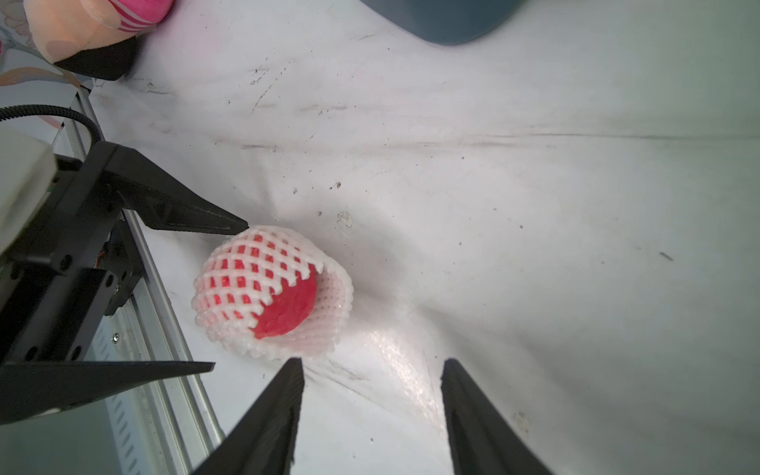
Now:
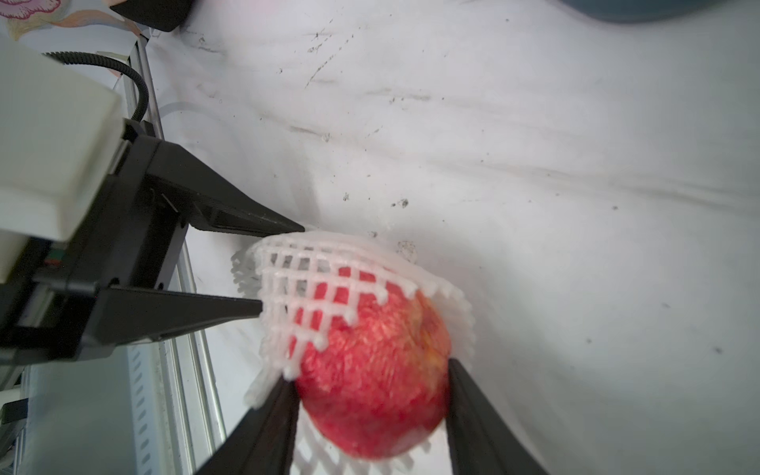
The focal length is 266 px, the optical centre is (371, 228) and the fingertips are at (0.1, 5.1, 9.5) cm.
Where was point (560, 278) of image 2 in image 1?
[440, 209]
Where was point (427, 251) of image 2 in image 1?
[358, 215]
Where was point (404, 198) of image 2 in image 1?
[337, 182]
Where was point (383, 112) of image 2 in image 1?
[315, 122]
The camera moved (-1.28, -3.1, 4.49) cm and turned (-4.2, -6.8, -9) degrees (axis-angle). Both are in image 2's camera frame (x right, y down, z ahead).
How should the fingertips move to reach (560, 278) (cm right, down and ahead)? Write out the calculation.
Same point in image 1: (440, 209)
Lens distortion: small
With the camera's turn undone = (440, 209) rotated by (4.2, 6.8, 9) degrees = (479, 202)
Disparity in x = 479 - 560 = -81 px
Pixels from centre = 479 - 371 = 108 px
Depth = (focal length * move right - pixels from centre * move ahead) / disparity = (266 * (-1.28) - 108 * 4.49) / (-81) = (-340.48 - 484.92) / (-81) = -825.4 / (-81) = 10.2 cm
Right of the camera = (x - centre x) * depth / focal length = (560 - 371) * 10.2 / 266 = 7.2 cm
Down from the camera = (y - centre y) * depth / focal length = (278 - 228) * 10.2 / 266 = 1.9 cm
From the fingertips = (right, down, depth) - fingertips = (7.2, 1.9, 10.2) - (0.1, 5.1, 9.5) = (7.1, -3.2, 0.7) cm
Between the fingers? no
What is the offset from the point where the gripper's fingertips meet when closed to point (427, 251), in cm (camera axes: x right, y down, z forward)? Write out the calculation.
Same point in image 1: (358, 215)
Lens distortion: small
With the camera's turn undone = (358, 215) rotated by (4.2, 6.8, 9) degrees = (393, 196)
Disparity in y = 196 - 251 = -55 px
Pixels from centre = 196 - 228 = -32 px
Depth = (focal length * move down - pixels from centre * move ahead) / disparity = (266 * (-3.1) - (-32) * 4.49) / (-55) = (-824.6 - (-143.68)) / (-55) = -680.92 / (-55) = 12.4 cm
Right of the camera = (x - centre x) * depth / focal length = (427 - 371) * 12.4 / 266 = 2.6 cm
Down from the camera = (y - centre y) * depth / focal length = (251 - 228) * 12.4 / 266 = 1.1 cm
From the fingertips = (right, down, depth) - fingertips = (2.6, 1.1, 12.4) - (0.1, 5.1, 9.5) = (2.5, -4.0, 2.9) cm
Between the fingers? no
